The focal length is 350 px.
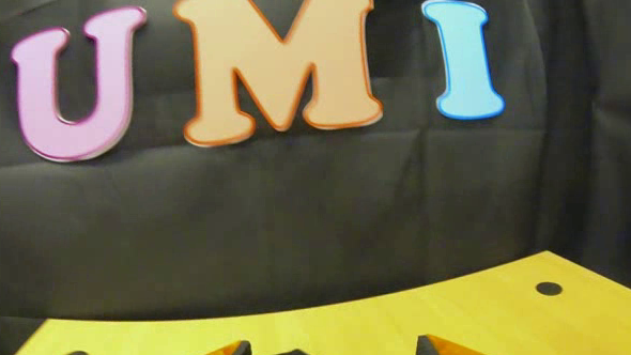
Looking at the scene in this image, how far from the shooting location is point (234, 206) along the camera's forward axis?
20.63 inches

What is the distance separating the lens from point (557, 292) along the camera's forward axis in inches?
17.20

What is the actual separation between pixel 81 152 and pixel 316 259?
45.3 cm

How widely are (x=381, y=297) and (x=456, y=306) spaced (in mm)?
132

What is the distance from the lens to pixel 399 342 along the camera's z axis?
1.340 feet

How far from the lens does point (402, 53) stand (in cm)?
54.1

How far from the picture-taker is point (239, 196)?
0.522 metres

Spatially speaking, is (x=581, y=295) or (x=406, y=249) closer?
(x=581, y=295)

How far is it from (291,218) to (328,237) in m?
0.079

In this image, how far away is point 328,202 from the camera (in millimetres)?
560

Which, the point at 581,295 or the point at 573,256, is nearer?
the point at 581,295

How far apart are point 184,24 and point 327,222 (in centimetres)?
45.0

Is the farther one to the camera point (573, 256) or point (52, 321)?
point (573, 256)

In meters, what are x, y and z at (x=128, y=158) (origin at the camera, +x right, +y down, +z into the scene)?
(-0.292, -0.036, 0.472)

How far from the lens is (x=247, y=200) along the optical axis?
20.75 inches

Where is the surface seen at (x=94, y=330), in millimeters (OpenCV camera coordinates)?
(-396, 301, 447)

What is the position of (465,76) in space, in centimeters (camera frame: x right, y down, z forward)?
(27.5, -21.5, 55.6)

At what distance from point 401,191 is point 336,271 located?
20.1cm

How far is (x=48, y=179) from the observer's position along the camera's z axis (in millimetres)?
441

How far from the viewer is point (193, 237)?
20.39 inches

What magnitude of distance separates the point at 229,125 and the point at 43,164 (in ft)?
1.120
